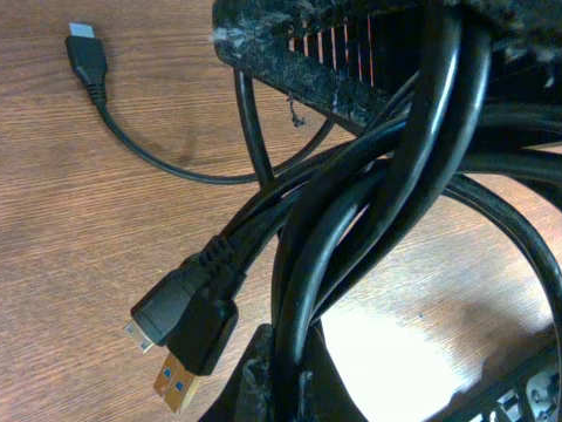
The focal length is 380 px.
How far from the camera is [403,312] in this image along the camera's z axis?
324mm

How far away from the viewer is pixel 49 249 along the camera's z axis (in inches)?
8.94

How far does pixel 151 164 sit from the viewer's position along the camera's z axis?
260 mm

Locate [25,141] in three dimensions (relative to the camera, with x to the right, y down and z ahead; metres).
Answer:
(-0.154, -0.042, 0.232)

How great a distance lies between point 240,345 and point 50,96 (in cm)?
20.2

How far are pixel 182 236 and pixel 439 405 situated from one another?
26.3 cm

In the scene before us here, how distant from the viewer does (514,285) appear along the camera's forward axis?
0.39 metres

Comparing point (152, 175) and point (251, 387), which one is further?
point (152, 175)

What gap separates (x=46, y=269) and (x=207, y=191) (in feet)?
0.36

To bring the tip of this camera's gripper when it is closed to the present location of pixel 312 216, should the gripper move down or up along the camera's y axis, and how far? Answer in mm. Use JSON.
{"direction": "up", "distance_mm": 33}

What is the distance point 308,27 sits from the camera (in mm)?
98

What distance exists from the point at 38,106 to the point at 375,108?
8.75 inches

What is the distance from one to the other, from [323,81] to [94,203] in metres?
0.19

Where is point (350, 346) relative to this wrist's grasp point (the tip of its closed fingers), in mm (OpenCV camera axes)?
(53, 73, 203)

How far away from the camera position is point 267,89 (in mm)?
308

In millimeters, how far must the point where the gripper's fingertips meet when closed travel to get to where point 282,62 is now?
72

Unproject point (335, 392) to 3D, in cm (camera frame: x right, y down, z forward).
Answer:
(0.9, 3.0, 6.2)

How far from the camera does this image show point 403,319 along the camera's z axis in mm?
324

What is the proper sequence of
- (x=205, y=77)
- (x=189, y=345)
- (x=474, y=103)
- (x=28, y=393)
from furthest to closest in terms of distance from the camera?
(x=205, y=77)
(x=28, y=393)
(x=189, y=345)
(x=474, y=103)

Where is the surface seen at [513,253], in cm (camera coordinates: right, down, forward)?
(25.0, 4.6, 39.8)

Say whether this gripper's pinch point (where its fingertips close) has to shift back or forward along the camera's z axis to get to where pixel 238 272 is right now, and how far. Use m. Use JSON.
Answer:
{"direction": "forward", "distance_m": 0.021}

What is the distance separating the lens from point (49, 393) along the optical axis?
0.21 meters

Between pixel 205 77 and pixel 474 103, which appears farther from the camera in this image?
pixel 205 77

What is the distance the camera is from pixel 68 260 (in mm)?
230

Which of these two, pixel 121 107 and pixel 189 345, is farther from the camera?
pixel 121 107

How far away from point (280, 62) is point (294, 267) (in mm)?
54

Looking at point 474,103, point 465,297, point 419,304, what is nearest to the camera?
point 474,103
